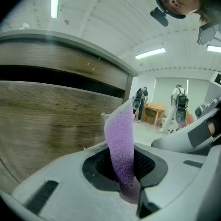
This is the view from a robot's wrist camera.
Quick one: depth of the cloth @ [120, 138] in cm? Reply in plain English.
The camera's distance to the cloth @ [120, 138] comes out to 6 cm.

depth of the spot at pixel [157, 128] relative to the spot at pixel [124, 69], how much more
(Unit: cm) Reply in plain English.
The additional distance from the camera to the spot at pixel [157, 128], beyond the spot at pixel [124, 69], is 197 cm.

What's the distance to the spot at pixel [112, 57] from the camera position in cm? Reply in plain English.
The camera is separated from the spot at pixel [112, 57] by 12 cm.

